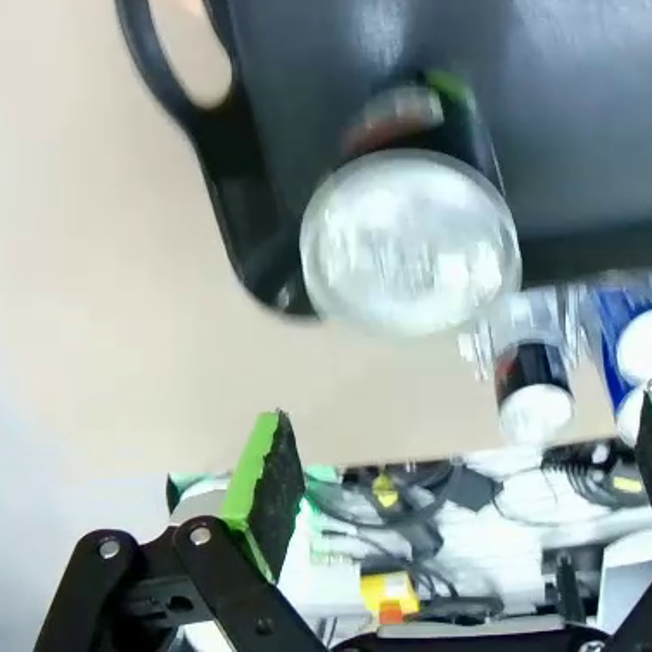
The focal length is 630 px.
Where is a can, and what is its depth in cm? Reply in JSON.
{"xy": [530, 374], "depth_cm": 40.1}
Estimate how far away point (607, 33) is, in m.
0.261
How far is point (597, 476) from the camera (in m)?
0.733
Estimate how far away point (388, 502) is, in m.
0.764
